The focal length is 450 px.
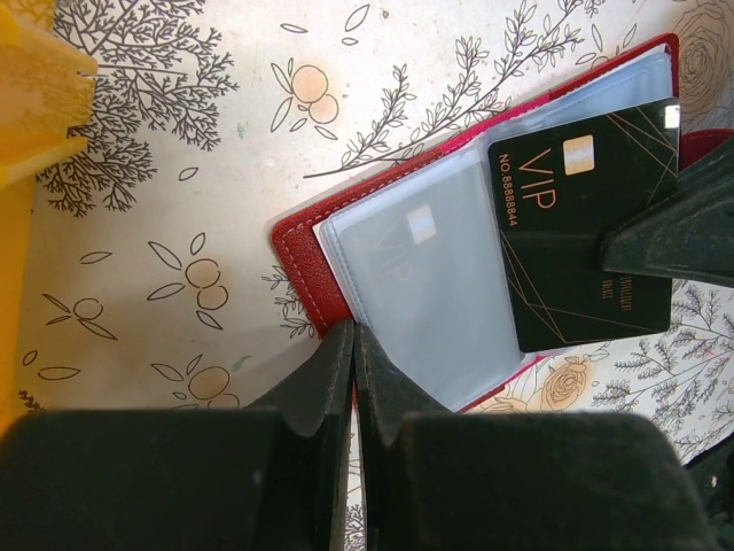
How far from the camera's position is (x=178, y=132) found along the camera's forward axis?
0.379ft

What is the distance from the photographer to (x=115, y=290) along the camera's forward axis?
0.403 feet

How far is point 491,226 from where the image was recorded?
15.4cm

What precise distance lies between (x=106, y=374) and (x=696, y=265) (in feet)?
0.61

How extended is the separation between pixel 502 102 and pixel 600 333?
0.09 m

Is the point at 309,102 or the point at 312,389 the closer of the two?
the point at 312,389

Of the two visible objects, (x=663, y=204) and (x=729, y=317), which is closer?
(x=663, y=204)

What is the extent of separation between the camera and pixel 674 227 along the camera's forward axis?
0.14 metres

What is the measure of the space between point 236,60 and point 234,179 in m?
0.03

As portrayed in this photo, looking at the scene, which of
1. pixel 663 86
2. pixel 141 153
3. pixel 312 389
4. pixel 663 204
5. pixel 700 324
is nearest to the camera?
pixel 312 389

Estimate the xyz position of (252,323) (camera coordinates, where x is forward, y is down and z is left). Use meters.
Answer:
(0.141, 0.014, 0.033)

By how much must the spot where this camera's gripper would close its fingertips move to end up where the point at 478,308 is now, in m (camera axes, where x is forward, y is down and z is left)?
(0.014, -0.008, -0.046)

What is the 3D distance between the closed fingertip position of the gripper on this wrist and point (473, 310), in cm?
4.6

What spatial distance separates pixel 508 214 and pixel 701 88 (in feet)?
0.34

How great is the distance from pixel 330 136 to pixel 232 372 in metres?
0.08

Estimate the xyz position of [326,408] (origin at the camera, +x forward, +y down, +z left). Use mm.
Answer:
(79, 23, 6)

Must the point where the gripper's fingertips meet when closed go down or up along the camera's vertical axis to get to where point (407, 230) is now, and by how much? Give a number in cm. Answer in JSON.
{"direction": "up", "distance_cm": 3.4}

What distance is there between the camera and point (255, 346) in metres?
0.14

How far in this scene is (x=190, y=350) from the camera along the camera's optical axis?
13.6 centimetres

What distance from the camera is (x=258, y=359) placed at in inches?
5.74

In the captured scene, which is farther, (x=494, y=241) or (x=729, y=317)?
(x=729, y=317)

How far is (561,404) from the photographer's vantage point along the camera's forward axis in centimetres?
21.0

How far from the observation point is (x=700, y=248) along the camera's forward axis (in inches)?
5.47

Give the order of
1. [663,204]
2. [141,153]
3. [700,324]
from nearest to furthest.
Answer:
[141,153]
[663,204]
[700,324]

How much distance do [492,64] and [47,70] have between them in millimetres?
119

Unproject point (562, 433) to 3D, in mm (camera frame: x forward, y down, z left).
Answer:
(33, 11, -15)

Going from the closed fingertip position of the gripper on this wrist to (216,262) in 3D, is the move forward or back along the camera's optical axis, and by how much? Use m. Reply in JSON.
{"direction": "back", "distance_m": 0.019}
